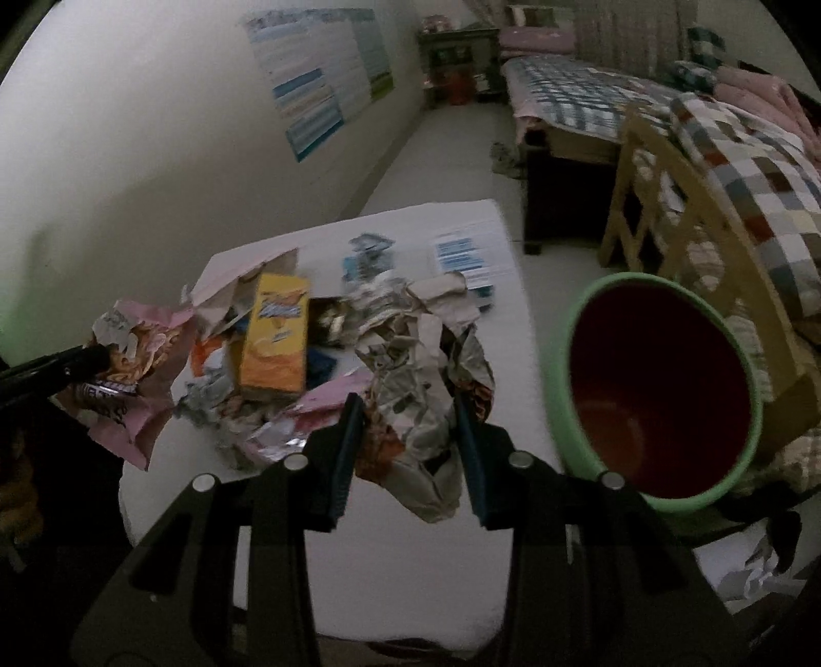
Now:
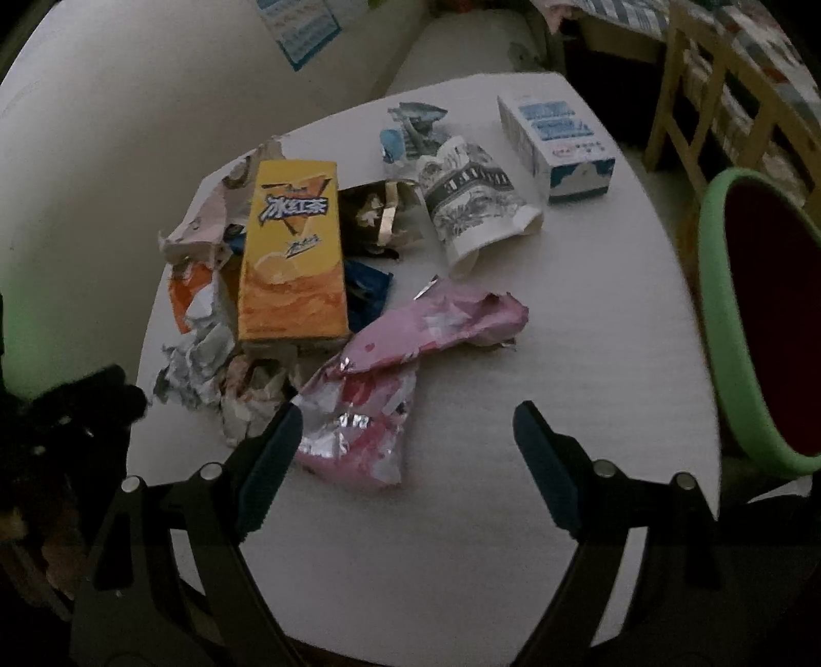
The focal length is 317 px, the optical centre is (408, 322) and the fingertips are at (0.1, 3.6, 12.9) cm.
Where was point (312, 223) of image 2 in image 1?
[289, 322]
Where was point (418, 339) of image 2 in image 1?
[340, 397]
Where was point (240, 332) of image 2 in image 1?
[240, 381]
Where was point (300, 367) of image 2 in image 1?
[273, 407]
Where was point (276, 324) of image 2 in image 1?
[262, 379]
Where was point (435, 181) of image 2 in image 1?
[368, 302]
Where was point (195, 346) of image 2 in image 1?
[208, 386]
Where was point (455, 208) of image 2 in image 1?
[377, 320]
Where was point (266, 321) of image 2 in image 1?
[256, 377]
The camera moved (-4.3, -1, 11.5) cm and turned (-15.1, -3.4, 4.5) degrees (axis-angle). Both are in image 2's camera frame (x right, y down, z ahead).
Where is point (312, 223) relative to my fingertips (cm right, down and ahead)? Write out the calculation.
Same point in image 1: (289, 322)
Lens distortion: too large to triangulate
Estimated depth ≈ 17.4 cm
Right of the camera ≈ -5.6 cm
Down from the camera ≈ -5.8 cm
Offset = (right, down, depth) - fingertips = (-5.6, -5.8, 17.4) - (0.1, 3.6, 12.9) = (-5.7, -9.4, 4.5) cm
Between the fingers? no
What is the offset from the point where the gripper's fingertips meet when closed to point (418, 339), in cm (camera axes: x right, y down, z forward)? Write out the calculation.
Same point in image 1: (340, 397)
Lens distortion: small
Without the rotation = (340, 397) rotated by (15.1, 3.4, -4.5) degrees = (364, 316)
Disparity in x = 364 - 418 = -54 px
Pixels from centre = 364 - 408 = -44 px
Depth = (focal length · move right - pixels from centre · move ahead) / disparity = (317 · (-4.3) - (-44) · 11.5) / (-54) = (-1363.1 - (-506)) / (-54) = -857.1 / (-54) = 15.9 cm
Right of the camera = (x - centre x) · depth / focal length = (418 - 408) · 15.9 / 317 = 0.5 cm
Down from the camera = (y - centre y) · depth / focal length = (339 - 322) · 15.9 / 317 = 0.9 cm
Offset = (right, down, depth) - fingertips = (0.5, 0.9, 15.9) - (0.1, 3.6, 12.9) = (0.4, -2.7, 3.0) cm
Between the fingers? no
